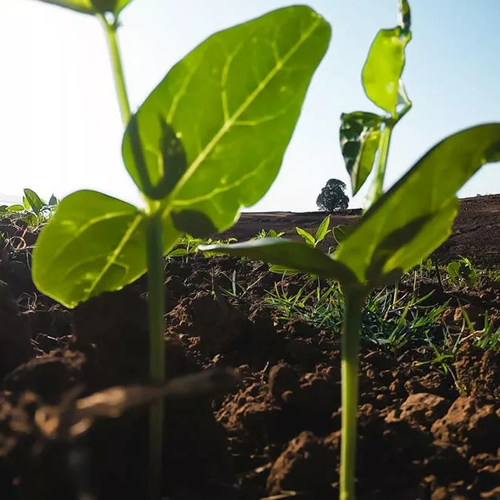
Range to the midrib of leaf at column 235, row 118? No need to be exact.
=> The depth is 20 cm.
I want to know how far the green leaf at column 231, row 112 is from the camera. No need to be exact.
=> It's about 20 cm away.
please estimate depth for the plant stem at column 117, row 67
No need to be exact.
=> It's 19 cm away.
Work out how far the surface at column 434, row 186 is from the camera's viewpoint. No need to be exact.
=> The surface at column 434, row 186 sits about 18 cm away.
